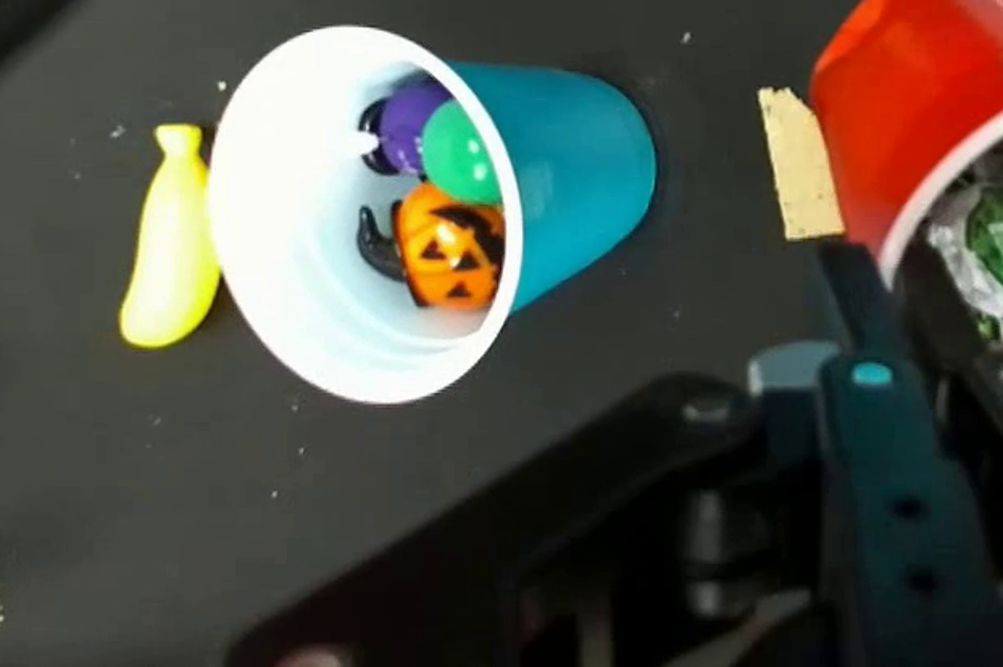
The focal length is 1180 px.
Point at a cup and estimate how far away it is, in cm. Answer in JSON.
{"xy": [379, 348], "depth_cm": 33.0}
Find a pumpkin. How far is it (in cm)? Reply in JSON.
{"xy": [444, 256], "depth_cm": 33.4}
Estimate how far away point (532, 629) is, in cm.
9.6
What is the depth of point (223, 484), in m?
0.515
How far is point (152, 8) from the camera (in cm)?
48.3
